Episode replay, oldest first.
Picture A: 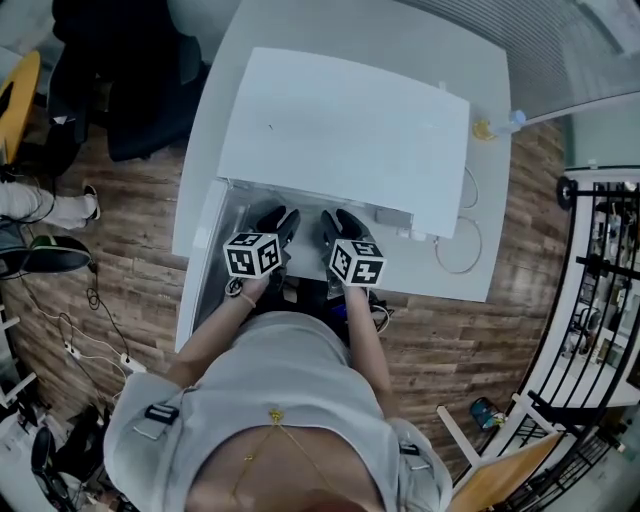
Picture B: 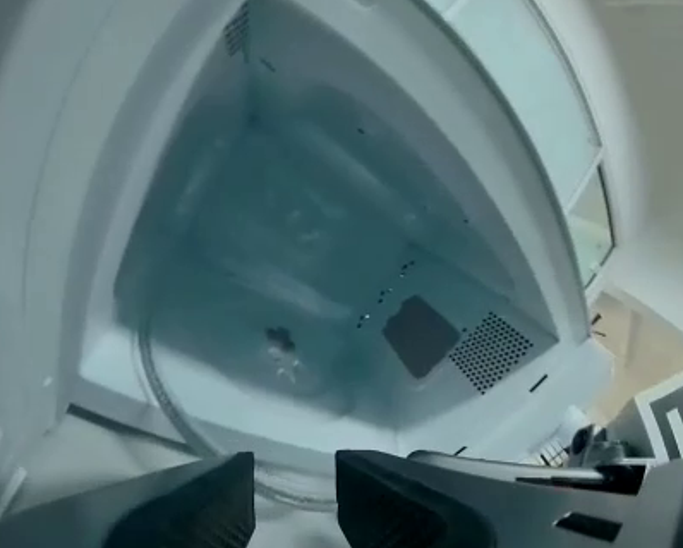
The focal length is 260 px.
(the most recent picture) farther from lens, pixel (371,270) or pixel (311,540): pixel (371,270)
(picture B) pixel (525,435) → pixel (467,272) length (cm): 18.5
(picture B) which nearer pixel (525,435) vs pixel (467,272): pixel (525,435)
